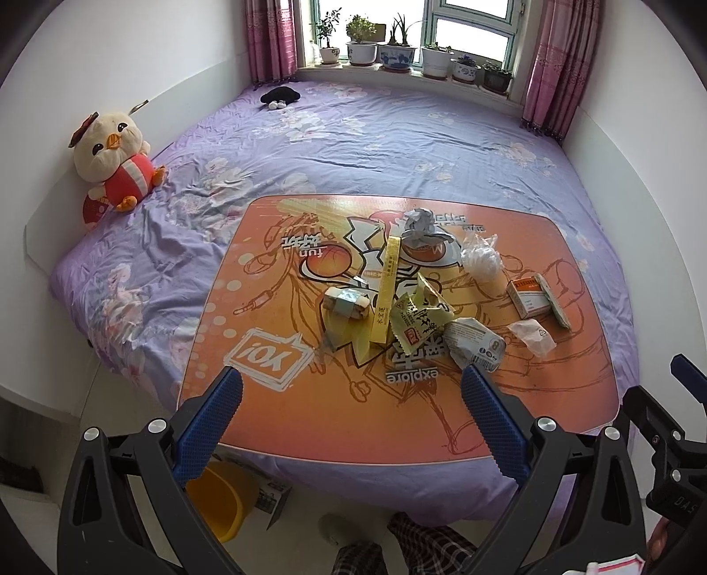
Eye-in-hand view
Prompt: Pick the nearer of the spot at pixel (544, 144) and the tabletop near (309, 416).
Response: the tabletop near (309, 416)

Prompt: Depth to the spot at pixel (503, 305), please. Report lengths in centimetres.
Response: 30.9 cm

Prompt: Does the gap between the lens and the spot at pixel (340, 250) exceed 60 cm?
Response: no

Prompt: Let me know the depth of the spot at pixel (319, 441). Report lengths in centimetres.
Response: 22.9 cm

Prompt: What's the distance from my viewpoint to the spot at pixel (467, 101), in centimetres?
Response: 128.0 cm

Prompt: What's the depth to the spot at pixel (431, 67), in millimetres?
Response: 1185 mm

